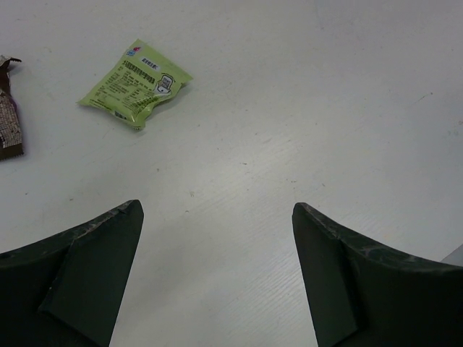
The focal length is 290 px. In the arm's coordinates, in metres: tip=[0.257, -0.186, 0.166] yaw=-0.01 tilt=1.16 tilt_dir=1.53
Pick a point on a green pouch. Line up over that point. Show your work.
Green pouch: at (145, 79)
Spot straight below the gripper: (211, 231)
Error right in the picture ≈ -0.080 m
Error up in the picture ≈ 0.168 m
Picture right, in the arm's axes = (cos(yaw), sin(yaw)) = (cos(-0.01), sin(-0.01)) = (1.000, -0.010)
Picture up, in the arm's axes = (-sin(yaw), cos(yaw)) = (0.010, 1.000)
Move = error right × picture right + error up × picture up = -0.080 × (1.000, -0.010) + 0.168 × (0.010, 1.000) = (-0.078, 0.169) m
Target = tip + move = (0.257, -0.186) + (-0.078, 0.169) = (0.179, -0.017) m
Length of the move = √((-0.078)² + 0.169²) = 0.186 m
Lined up before the move (within 0.02 m)? 0.186 ≥ 0.02, so no
